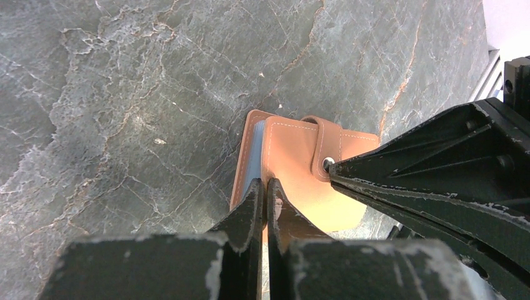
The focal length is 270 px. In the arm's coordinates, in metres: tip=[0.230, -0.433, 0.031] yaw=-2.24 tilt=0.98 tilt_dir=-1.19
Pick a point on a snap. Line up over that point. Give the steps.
Snap: at (327, 164)
Going straight down, the gripper lands at: (244, 179)
Gap right in the picture ≈ 0.041 m
Gap up in the picture ≈ 0.008 m
Picture right, in the arm's axes = (cos(yaw), sin(yaw)) = (cos(-2.24), sin(-2.24)) = (-0.620, -0.784)
Picture up, in the arm's axes = (-sin(yaw), cos(yaw)) = (0.784, -0.620)
Move = gap right × picture right + gap up × picture up = 0.041 × (-0.620, -0.784) + 0.008 × (0.784, -0.620) = (-0.019, -0.037) m
Target = tip + move = (0.230, -0.433) + (-0.019, -0.037) = (0.211, -0.470) m
Length of the move = √((-0.019)² + (-0.037)²) = 0.042 m
Lined up to begin with (within 0.02 m)? 0.042 ≥ 0.02, so no
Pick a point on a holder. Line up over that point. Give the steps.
Holder: at (294, 157)
Going straight down, the gripper lands at: (244, 179)
Gap right in the picture ≈ 0.015 m
Gap up in the picture ≈ 0.015 m
Picture right, in the arm's axes = (cos(yaw), sin(yaw)) = (cos(-2.24), sin(-2.24)) = (-0.620, -0.784)
Picture up, in the arm's axes = (-sin(yaw), cos(yaw)) = (0.784, -0.620)
Move = gap right × picture right + gap up × picture up = 0.015 × (-0.620, -0.784) + 0.015 × (0.784, -0.620) = (0.002, -0.021) m
Target = tip + move = (0.230, -0.433) + (0.002, -0.021) = (0.232, -0.454) m
Length of the move = √(0.002² + (-0.021)²) = 0.021 m
Lined up to begin with (within 0.02 m)? 0.021 ≥ 0.02, so no
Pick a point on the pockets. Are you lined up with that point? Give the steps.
Pockets: at (253, 150)
Going straight down, the gripper lands at: (244, 179)
Gap right in the picture ≈ -0.003 m
Gap up in the picture ≈ 0.018 m
Picture right, in the arm's axes = (cos(yaw), sin(yaw)) = (cos(-2.24), sin(-2.24)) = (-0.620, -0.784)
Picture up, in the arm's axes = (-sin(yaw), cos(yaw)) = (0.784, -0.620)
Move = gap right × picture right + gap up × picture up = -0.003 × (-0.620, -0.784) + 0.018 × (0.784, -0.620) = (0.016, -0.009) m
Target = tip + move = (0.230, -0.433) + (0.016, -0.009) = (0.246, -0.442) m
Length of the move = √(0.016² + (-0.009)²) = 0.018 m
Lined up (within 0.02 m)? 0.018 < 0.02, so yes
